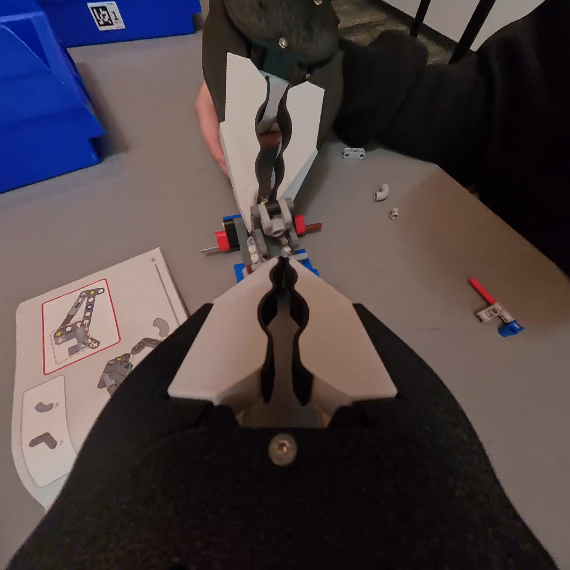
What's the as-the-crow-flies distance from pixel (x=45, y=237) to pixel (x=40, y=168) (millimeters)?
71 mm.
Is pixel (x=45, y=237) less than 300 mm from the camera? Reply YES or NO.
YES.
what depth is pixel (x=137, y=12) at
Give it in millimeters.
387 mm.
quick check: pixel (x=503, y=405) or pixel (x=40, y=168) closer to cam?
Pixel (x=503, y=405).
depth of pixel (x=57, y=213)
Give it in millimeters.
212 mm.
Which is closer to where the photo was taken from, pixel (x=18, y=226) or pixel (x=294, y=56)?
Pixel (x=294, y=56).
